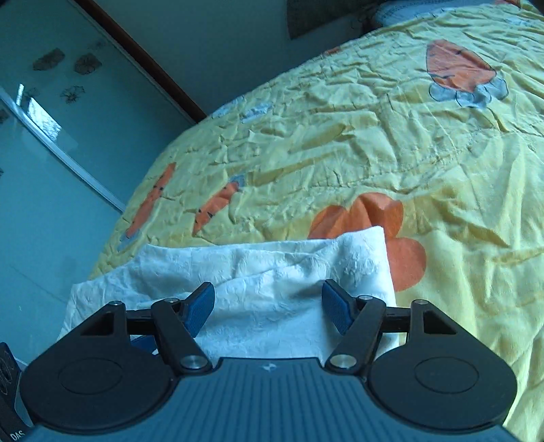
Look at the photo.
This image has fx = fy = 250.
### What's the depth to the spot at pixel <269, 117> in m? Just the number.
0.387

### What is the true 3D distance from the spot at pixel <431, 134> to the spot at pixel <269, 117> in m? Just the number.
0.273

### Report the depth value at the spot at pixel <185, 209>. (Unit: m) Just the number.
0.360

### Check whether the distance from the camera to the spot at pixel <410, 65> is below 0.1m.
no

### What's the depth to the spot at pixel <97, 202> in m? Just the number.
0.835

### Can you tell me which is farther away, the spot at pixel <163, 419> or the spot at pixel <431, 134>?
spot at pixel <431, 134>

